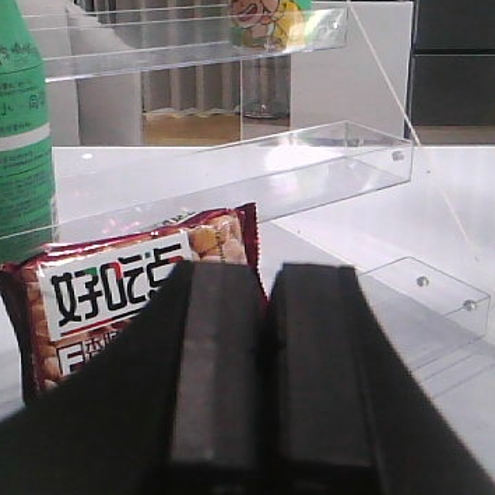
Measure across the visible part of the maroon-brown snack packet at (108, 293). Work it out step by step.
True span: about 13.8 cm
Endpoints: (16, 332), (256, 233)
Apparent span = sqrt((256 - 16)^2 + (332 - 233)^2) = 260 px
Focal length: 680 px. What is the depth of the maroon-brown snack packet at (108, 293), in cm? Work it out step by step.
Depth = focal length * true span / apparent span = 680 * 13.8 / 260 = 36.1 cm
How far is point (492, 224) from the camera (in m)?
0.697
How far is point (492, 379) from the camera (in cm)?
45.2
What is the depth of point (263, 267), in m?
0.604
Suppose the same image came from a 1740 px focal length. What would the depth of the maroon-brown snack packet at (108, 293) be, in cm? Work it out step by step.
Depth = focal length * true span / apparent span = 1740 * 13.8 / 260 = 92.4 cm
